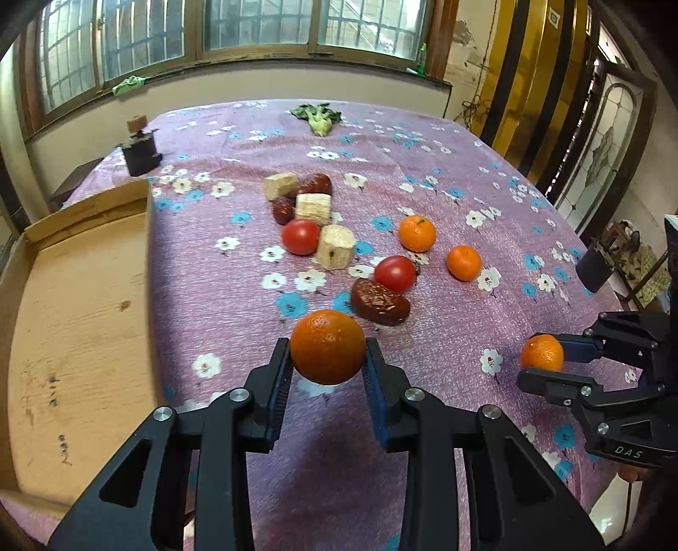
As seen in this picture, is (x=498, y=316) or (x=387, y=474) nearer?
(x=387, y=474)

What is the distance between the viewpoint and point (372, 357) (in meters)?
0.103

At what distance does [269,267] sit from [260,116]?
17.78 inches

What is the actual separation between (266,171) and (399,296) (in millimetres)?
223

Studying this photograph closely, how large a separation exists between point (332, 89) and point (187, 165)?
3.691 ft

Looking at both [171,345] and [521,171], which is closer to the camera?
[171,345]

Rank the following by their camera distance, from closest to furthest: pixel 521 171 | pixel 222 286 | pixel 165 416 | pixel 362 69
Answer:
1. pixel 165 416
2. pixel 222 286
3. pixel 362 69
4. pixel 521 171

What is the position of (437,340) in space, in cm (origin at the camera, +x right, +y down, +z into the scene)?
(8.2, 4.6, 17.7)

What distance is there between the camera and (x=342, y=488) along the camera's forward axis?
0.108 meters

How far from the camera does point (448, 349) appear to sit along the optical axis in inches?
6.82

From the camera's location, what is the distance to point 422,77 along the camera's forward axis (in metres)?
1.014

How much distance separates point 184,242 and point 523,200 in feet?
1.743

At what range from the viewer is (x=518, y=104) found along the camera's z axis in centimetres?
88.8

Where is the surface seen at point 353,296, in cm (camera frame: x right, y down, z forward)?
(1.9, 1.3, 17.8)

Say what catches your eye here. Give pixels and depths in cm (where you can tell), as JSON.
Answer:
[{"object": "leafy green vegetable", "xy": [318, 117], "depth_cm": 42.4}, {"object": "shallow wooden tray", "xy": [76, 305]}, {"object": "small dark pot", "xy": [140, 151], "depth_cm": 28.1}]

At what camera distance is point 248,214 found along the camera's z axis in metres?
0.251

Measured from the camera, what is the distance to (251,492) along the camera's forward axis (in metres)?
0.101

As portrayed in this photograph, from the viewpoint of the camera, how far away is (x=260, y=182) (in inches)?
11.43
